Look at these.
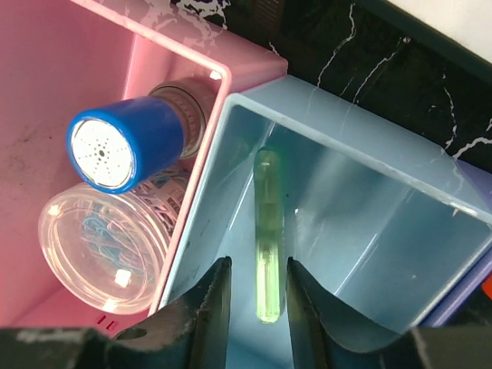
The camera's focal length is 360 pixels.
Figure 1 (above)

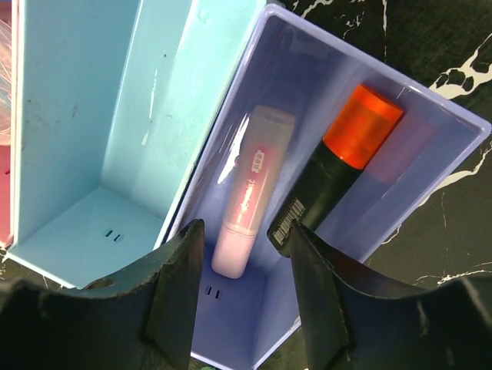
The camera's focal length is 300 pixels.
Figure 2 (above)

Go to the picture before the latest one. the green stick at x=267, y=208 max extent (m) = 0.083
